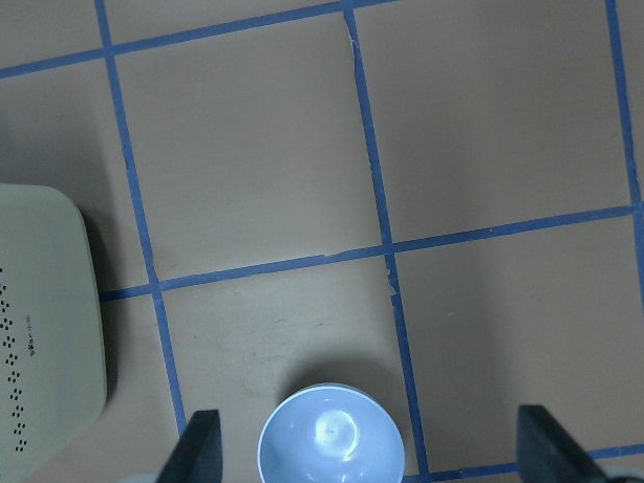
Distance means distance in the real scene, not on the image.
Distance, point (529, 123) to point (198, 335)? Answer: 15.2 in
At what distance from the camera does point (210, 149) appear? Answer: 19.0 in
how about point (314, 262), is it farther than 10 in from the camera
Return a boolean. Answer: true
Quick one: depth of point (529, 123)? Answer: 18.0 in
